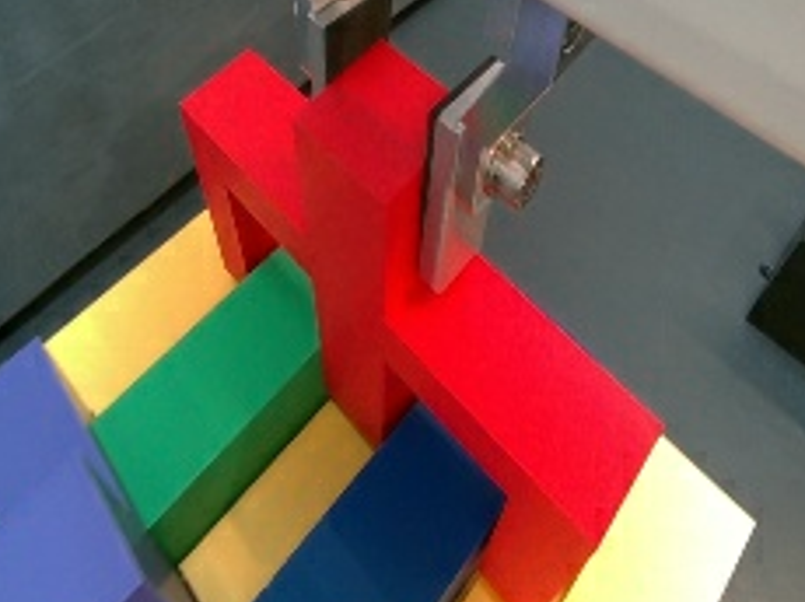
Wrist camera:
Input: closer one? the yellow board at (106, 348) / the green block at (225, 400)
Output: The green block
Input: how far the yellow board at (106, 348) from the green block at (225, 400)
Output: 75mm
